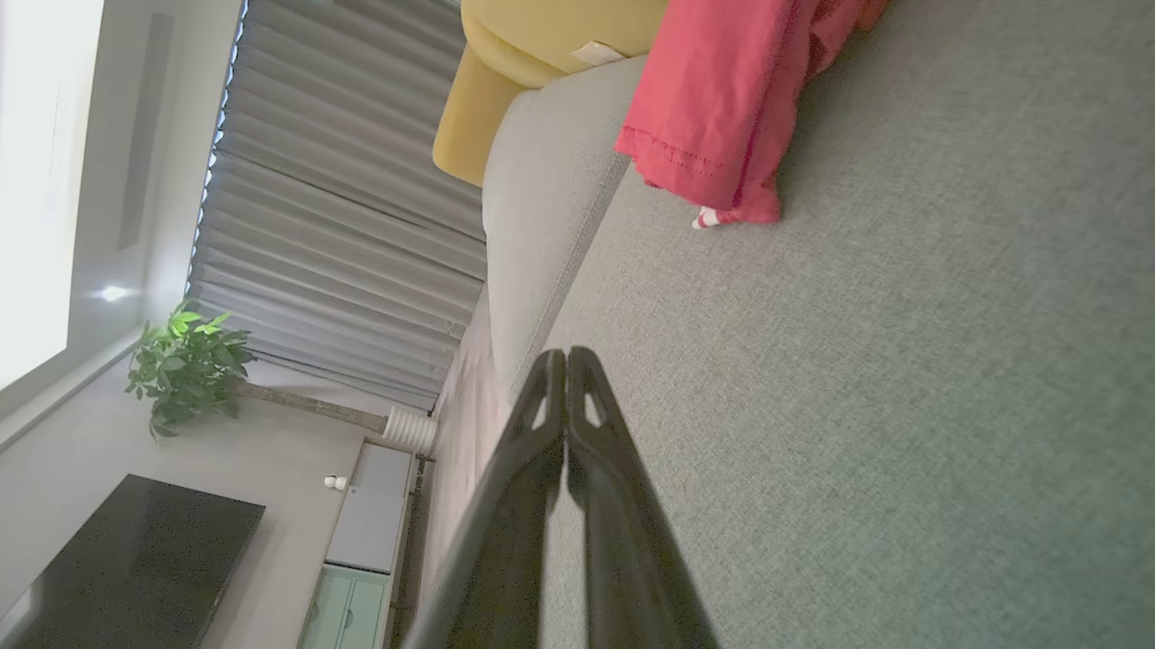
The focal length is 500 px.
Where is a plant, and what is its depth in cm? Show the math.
Position in the image: (181, 367)
Edges: (169, 437), (204, 318)
Span in the image = √((204 − 169)² + (437 − 318)²) = 124 px
True span ≈ 78.0 cm
Depth = focal length × true span ÷ span in the image = 500 × 78.0 ÷ 124 = 314.5 cm
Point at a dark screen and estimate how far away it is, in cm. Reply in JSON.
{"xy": [131, 569], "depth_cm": 211.6}
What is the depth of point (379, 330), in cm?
412.0
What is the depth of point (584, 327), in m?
0.371
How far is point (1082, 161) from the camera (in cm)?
11.9
